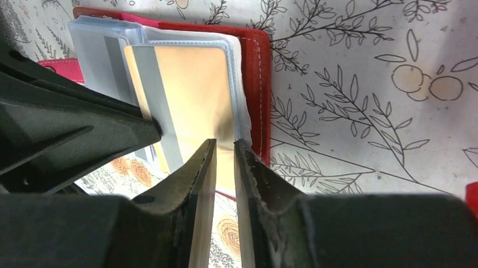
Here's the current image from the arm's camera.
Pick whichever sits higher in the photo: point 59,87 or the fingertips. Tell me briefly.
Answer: Point 59,87 is higher in the photo.
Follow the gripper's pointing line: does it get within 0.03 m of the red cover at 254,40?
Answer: no
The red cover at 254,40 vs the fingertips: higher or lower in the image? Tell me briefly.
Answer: The red cover at 254,40 is higher in the image.
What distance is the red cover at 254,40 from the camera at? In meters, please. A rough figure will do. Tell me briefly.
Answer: Looking through the camera, the red cover at 254,40 is about 0.12 m away.
